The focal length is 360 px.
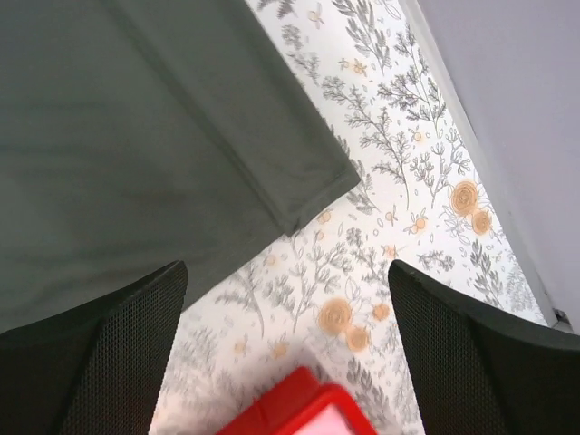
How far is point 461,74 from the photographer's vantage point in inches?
14.70

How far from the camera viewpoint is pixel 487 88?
0.36 m

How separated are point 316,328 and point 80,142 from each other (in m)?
0.27

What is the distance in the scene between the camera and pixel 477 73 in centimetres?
35.9

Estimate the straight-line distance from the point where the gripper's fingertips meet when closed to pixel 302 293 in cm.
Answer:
21.4

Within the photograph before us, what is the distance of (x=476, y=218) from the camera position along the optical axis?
16.42 inches

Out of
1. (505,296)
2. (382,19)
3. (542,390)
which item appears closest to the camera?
(542,390)

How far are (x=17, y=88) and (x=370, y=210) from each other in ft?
1.03

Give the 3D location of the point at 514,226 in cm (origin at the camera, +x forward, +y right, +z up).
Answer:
(44.0, 28.0, -0.6)

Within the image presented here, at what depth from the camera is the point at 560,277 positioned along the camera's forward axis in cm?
44.4

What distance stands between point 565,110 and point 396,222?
0.585 ft

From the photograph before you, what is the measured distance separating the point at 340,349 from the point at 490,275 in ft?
0.70

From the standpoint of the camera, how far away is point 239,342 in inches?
13.44

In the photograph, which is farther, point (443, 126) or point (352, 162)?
point (443, 126)

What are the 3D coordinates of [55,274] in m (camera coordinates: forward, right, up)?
(0.282, -0.188, -0.042)

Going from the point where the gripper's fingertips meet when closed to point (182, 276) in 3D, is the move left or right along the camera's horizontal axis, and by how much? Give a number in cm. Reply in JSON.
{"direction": "left", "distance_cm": 4.1}

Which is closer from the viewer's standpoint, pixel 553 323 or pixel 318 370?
pixel 318 370

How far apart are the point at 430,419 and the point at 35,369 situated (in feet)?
0.34

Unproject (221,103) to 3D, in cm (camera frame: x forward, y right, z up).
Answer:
(30.6, -5.9, 10.1)

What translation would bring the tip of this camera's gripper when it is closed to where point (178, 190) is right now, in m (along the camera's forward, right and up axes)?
(0.155, -0.094, 0.045)

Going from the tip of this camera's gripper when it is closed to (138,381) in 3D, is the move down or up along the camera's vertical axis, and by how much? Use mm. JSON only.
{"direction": "down", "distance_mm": 27}

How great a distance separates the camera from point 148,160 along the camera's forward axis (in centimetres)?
29.3

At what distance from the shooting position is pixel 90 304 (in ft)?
0.32

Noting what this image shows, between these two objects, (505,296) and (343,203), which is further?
(505,296)

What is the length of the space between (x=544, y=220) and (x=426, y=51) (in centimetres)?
23.7

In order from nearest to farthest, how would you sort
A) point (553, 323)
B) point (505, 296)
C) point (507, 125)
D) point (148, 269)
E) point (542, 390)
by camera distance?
point (542, 390)
point (148, 269)
point (507, 125)
point (505, 296)
point (553, 323)

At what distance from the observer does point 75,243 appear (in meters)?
0.28
